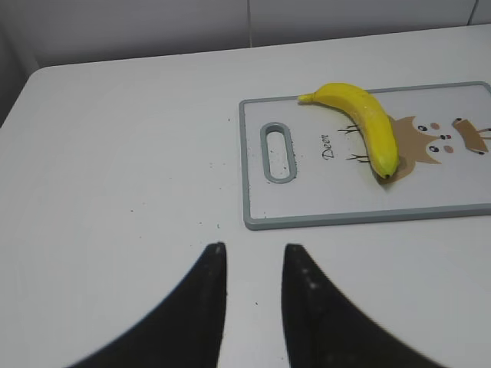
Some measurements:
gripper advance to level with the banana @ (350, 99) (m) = 0.40
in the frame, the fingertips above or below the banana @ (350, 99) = below
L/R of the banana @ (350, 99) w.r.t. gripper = right
